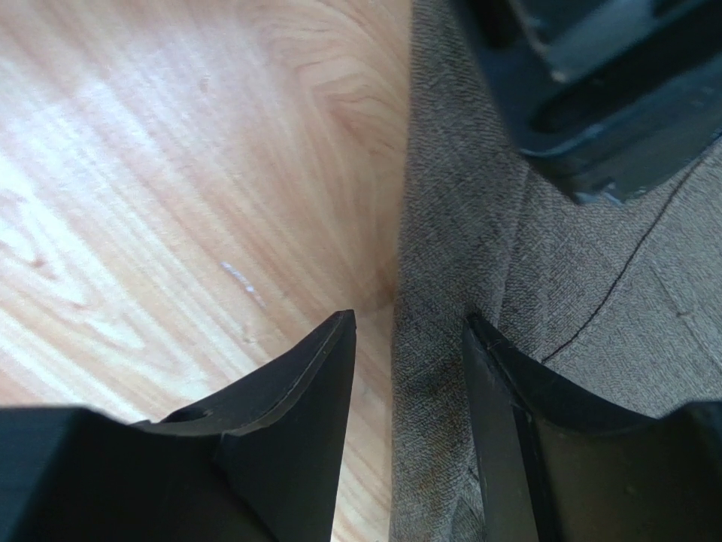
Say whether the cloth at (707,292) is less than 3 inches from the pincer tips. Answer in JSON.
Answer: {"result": false}
